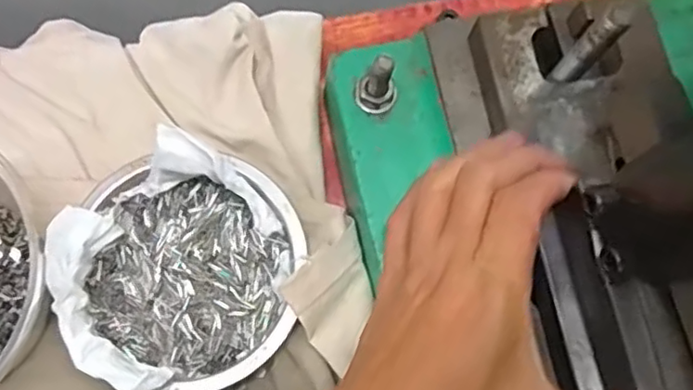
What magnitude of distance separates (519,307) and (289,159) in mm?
164

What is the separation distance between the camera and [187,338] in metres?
0.321

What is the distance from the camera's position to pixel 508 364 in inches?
9.04

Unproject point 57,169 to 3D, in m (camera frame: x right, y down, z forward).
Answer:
(-0.164, -0.014, 0.355)

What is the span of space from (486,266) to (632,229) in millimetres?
50

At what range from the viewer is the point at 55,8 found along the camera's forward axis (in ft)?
1.294

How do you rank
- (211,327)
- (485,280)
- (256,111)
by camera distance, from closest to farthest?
(485,280) → (211,327) → (256,111)

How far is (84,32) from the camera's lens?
0.388 metres

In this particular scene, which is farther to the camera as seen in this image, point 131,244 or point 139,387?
point 131,244

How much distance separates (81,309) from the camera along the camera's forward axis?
0.311 metres

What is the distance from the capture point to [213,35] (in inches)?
14.30

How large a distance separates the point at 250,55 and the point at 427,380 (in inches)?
8.53

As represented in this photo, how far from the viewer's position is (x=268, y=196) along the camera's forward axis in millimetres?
335

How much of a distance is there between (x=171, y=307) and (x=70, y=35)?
7.20 inches

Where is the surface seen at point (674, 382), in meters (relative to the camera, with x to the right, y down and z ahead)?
(0.118, 0.068, 0.242)

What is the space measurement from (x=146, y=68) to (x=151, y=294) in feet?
0.440

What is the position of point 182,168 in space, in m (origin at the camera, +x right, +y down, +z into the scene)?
(-0.084, -0.013, 0.326)

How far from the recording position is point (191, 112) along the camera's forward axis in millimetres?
359

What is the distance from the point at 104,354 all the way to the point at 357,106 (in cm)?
17.3

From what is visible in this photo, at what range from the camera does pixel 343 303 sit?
322mm

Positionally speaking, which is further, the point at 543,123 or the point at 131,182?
the point at 131,182

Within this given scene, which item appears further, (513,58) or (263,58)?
(263,58)

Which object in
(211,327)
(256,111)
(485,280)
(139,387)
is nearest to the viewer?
(485,280)
